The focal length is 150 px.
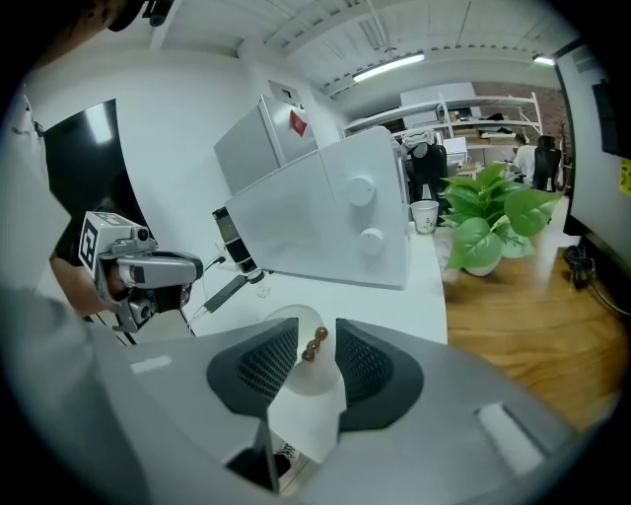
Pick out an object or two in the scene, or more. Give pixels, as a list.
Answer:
- spoon [314,345]

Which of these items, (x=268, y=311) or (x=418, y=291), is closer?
(x=418, y=291)

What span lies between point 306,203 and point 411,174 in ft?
5.27

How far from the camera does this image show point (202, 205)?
0.84 meters

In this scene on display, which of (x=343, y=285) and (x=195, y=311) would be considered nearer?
(x=343, y=285)

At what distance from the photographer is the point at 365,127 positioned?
259.3cm

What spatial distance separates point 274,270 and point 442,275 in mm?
452

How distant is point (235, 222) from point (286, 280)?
24.2 centimetres

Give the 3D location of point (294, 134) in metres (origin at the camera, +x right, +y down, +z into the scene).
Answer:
(-0.131, -0.685, 0.758)

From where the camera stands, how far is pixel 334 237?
0.26 metres

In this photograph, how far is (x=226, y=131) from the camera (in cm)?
90.2

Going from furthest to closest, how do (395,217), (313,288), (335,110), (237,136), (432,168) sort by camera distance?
(335,110)
(432,168)
(237,136)
(313,288)
(395,217)

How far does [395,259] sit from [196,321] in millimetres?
536

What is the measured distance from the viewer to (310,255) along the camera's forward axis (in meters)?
0.32

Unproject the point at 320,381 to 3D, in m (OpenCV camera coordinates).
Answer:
(0.006, 0.162, 0.147)

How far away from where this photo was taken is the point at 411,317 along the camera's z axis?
19.3 centimetres

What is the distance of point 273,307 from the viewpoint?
0.32 metres

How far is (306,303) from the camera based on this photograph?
0.30m
